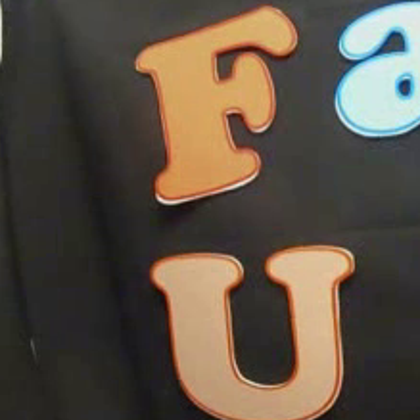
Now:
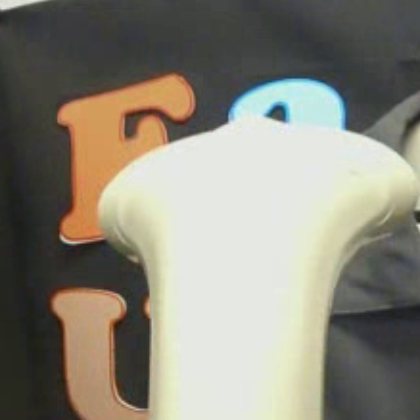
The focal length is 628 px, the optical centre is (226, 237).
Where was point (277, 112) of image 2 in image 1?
[393, 39]
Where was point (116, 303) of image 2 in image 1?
[230, 267]
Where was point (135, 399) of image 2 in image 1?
[264, 375]
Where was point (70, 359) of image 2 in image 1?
[178, 337]
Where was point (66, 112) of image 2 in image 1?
[145, 58]
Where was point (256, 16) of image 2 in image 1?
out of view
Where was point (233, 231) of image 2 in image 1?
out of view
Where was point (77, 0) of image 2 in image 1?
out of view
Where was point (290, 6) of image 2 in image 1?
out of view
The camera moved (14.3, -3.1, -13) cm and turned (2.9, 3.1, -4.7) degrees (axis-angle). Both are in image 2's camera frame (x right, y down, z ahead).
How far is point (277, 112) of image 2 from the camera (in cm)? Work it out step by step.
In image 1: (393, 39)
Lens distortion: too large to triangulate
Depth by eye ≈ 104.6 cm
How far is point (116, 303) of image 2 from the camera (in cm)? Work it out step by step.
In image 1: (230, 267)
Lens distortion: too large to triangulate
Depth by eye ≈ 107.4 cm
